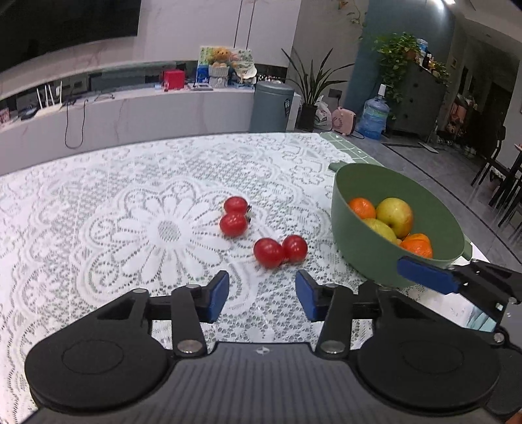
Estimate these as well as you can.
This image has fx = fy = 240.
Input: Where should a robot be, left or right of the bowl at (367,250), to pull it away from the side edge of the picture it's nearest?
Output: left
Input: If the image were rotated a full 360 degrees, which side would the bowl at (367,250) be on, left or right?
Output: right
